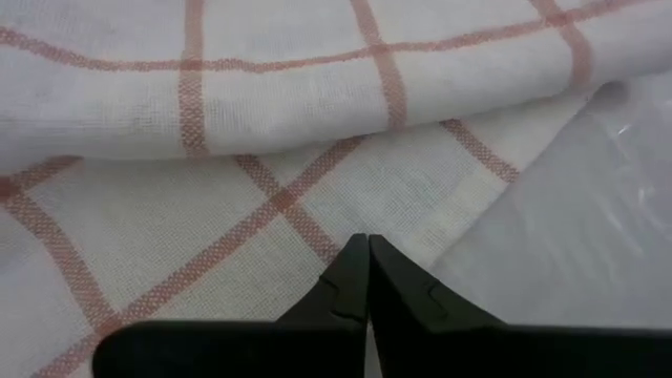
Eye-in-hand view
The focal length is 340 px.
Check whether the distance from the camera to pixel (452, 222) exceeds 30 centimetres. no
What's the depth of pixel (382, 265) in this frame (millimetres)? 83 millimetres
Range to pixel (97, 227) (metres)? 0.110 metres
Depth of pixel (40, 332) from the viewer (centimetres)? 9.8 centimetres
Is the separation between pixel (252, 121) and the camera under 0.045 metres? no
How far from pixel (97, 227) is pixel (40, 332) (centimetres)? 3.2 centimetres
